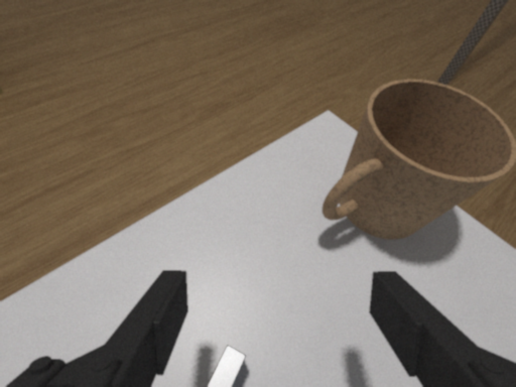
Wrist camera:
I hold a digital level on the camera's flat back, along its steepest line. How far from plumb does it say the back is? 56°
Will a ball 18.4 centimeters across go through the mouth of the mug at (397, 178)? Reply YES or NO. NO
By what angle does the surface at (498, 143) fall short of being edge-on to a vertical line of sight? 4°
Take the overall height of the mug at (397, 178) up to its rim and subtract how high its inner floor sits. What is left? 9.3 centimeters
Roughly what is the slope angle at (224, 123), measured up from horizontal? 0°
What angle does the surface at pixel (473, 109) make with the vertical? 5°
